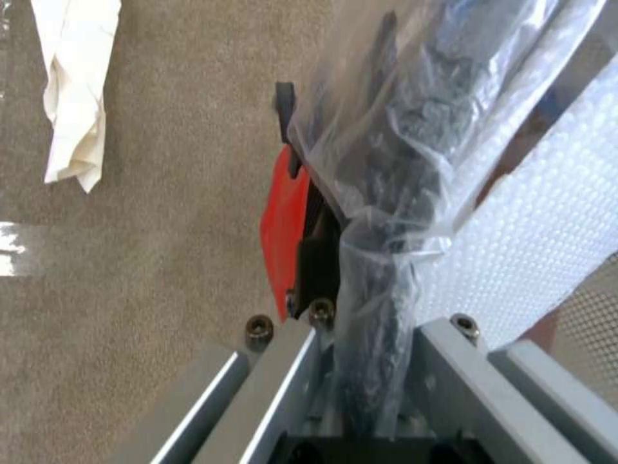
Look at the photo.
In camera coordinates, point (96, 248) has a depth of 15 inches.
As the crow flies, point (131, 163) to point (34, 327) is 7 inches.
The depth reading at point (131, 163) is 15 inches.
